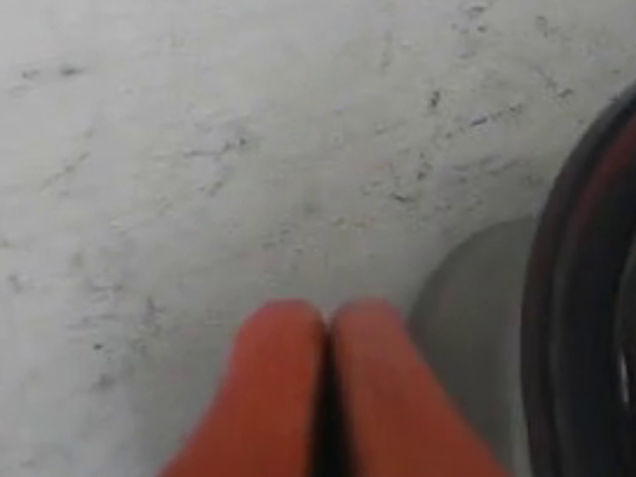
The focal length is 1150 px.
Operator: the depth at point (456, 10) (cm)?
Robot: Depth: 22.6 cm.
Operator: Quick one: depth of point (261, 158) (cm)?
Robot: Looks like 20.7 cm.
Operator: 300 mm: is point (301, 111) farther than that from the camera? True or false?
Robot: False
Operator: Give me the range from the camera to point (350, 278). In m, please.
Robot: 0.213 m from the camera.
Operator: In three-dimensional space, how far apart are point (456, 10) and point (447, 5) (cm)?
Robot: About 0.2 cm.
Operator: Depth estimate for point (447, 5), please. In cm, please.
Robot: It's roughly 22.5 cm from the lens.
